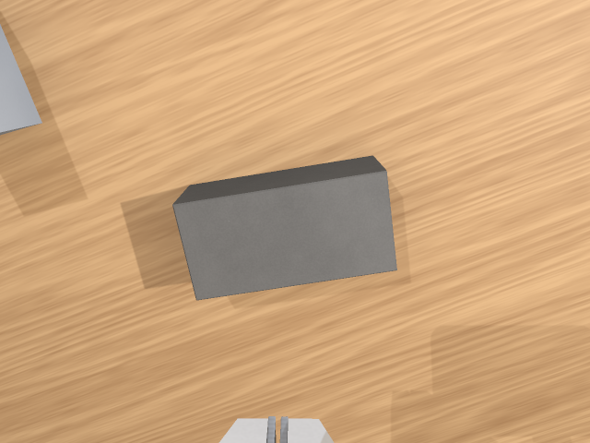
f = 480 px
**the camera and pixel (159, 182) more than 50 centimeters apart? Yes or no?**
no

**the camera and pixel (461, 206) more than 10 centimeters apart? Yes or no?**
yes

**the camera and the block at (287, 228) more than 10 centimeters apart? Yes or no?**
yes

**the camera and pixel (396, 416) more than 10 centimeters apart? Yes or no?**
yes

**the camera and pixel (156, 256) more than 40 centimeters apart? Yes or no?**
no

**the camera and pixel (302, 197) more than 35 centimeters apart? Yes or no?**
no

